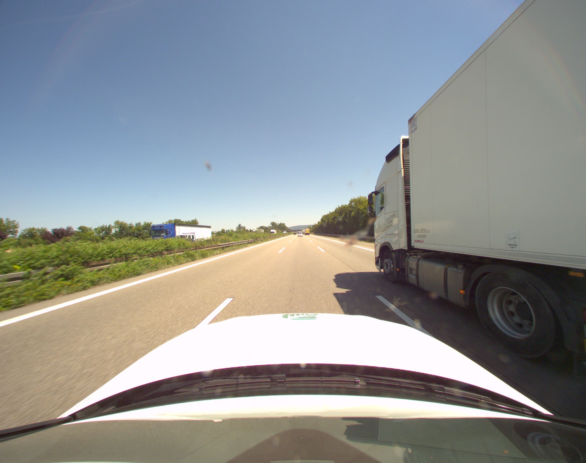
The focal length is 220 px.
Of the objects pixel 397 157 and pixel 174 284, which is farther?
pixel 174 284

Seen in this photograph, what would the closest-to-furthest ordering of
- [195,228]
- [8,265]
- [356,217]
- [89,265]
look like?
[8,265]
[89,265]
[195,228]
[356,217]

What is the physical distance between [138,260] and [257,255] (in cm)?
748

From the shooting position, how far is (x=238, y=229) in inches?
1152

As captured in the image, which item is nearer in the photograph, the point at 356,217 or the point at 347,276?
the point at 347,276

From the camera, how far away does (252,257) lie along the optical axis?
546 inches

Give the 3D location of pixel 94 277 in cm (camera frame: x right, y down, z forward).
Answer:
(-616, 144, 667)

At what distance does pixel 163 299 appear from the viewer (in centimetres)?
516

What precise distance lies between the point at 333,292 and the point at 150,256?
869cm

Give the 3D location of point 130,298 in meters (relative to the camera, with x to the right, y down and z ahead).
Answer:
(-4.02, 1.62, 5.30)

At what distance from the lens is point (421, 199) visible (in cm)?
465

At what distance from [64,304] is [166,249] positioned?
21.0 feet

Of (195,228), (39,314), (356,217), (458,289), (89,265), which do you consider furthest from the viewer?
(356,217)

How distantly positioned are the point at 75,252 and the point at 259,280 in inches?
233

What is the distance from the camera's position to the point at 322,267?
30.9 feet

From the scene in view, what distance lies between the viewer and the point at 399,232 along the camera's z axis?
563 centimetres

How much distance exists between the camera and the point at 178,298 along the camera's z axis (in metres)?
5.26

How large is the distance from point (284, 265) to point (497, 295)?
8.01 meters

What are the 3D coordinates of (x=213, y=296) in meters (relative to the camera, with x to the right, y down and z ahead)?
(-2.04, 1.60, 5.33)

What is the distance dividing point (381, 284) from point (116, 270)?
874cm

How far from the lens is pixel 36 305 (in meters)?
4.89

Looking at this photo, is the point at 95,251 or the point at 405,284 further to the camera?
the point at 95,251

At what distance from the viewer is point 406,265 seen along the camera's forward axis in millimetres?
5360
